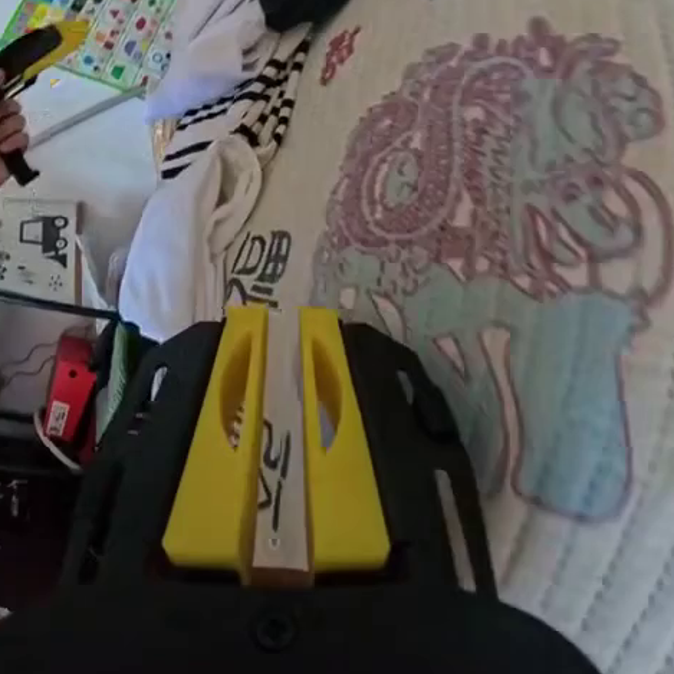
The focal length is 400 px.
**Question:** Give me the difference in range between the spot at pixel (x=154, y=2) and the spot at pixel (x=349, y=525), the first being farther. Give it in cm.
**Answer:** 111.7

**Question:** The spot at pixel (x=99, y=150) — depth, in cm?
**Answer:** 126.0

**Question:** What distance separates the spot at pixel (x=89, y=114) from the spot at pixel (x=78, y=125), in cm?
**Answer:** 6.3

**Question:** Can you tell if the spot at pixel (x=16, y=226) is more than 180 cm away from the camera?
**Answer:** No

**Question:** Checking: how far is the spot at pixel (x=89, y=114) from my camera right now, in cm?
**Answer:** 119.2

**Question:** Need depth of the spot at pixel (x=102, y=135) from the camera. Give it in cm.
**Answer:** 125.1

